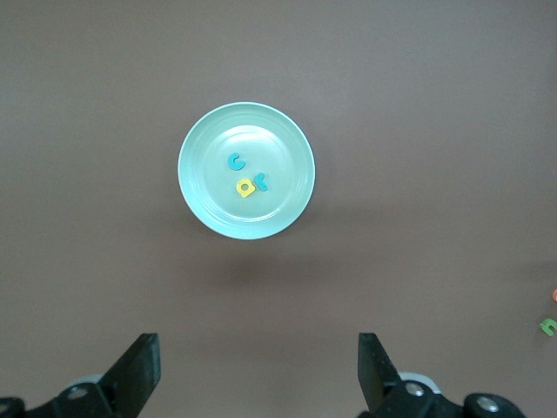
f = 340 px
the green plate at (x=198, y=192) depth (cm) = 50.2
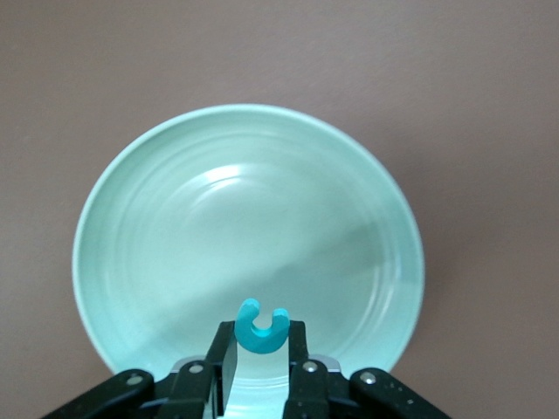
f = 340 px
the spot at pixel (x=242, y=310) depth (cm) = 15.4
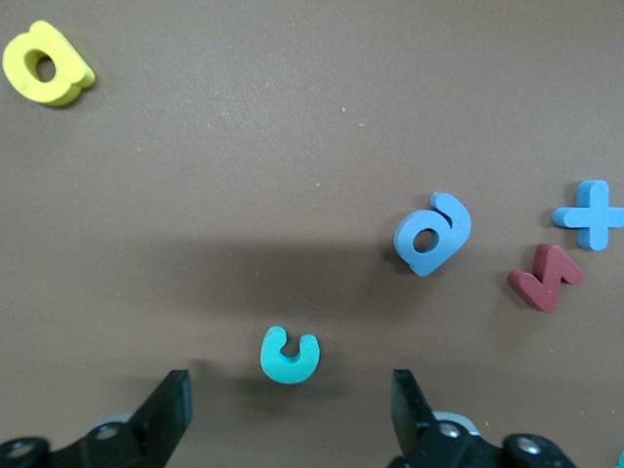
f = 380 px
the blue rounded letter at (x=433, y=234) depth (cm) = 15.8
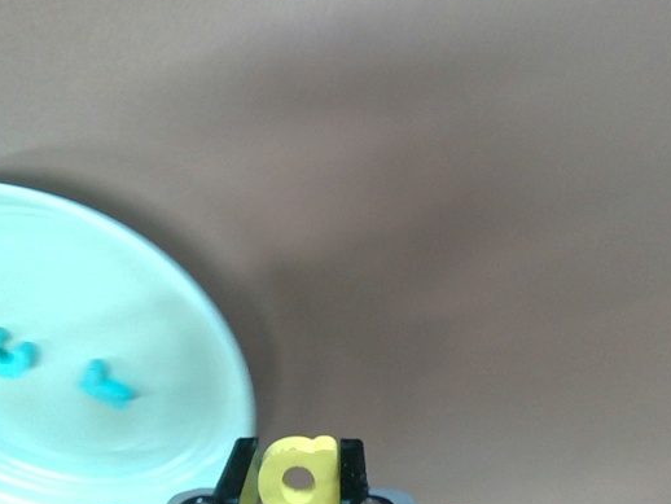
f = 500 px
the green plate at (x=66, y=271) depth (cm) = 21.2
